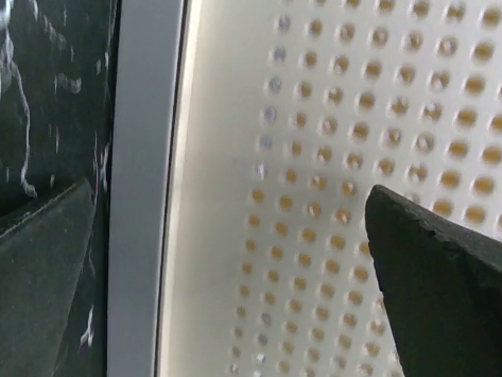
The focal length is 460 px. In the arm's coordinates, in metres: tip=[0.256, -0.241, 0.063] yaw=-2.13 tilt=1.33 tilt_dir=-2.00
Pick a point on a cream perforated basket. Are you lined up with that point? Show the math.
Cream perforated basket: at (436, 47)
Spot straight below the gripper: (89, 167)
Gap right in the picture ~ 0.044 m
Gap up in the picture ~ 0.037 m
Picture right, in the arm's axes = (cos(yaw), sin(yaw)) = (cos(-2.13), sin(-2.13)) = (-0.531, -0.848)
Picture up, in the arm's axes = (-sin(yaw), cos(yaw)) = (0.848, -0.531)
Move = gap right * picture right + gap up * picture up = 0.044 * (-0.531, -0.848) + 0.037 * (0.848, -0.531) = (0.008, -0.057) m
Goal = tip + move = (0.256, -0.241) + (0.008, -0.057) = (0.264, -0.298) m
Distance to move = sqrt(0.008**2 + (-0.057)**2) = 0.058 m
Lined up (within 0.02 m)? 0.058 >= 0.02, so no
